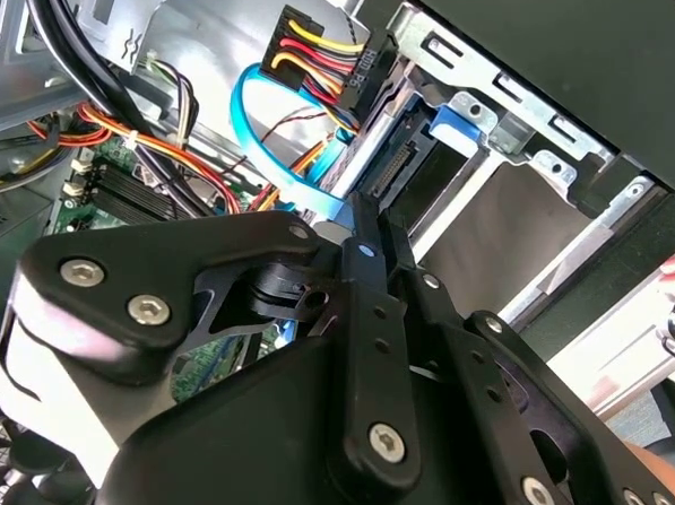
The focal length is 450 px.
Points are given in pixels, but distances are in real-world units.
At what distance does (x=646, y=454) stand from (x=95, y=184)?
0.530 meters

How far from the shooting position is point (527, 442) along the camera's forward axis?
0.246 ft

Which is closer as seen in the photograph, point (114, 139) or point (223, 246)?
point (223, 246)

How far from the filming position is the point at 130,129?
216 mm

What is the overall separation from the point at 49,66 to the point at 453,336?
0.246 m

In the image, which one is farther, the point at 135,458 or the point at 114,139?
the point at 114,139

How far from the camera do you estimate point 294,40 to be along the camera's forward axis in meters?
0.143

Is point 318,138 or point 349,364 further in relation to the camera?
point 318,138

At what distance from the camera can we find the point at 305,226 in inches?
4.63

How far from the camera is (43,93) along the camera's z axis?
23.7cm

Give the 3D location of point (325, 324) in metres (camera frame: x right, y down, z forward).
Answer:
(-0.003, 0.016, 0.098)

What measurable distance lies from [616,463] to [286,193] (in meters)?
0.120

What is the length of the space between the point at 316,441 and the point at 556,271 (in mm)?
127

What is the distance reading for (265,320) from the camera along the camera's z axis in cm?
11.5

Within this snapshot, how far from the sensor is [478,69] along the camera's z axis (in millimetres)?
129

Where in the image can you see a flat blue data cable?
[267,164]

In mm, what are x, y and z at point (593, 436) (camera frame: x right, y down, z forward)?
(51, 37, 88)

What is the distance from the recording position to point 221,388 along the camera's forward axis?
0.071m
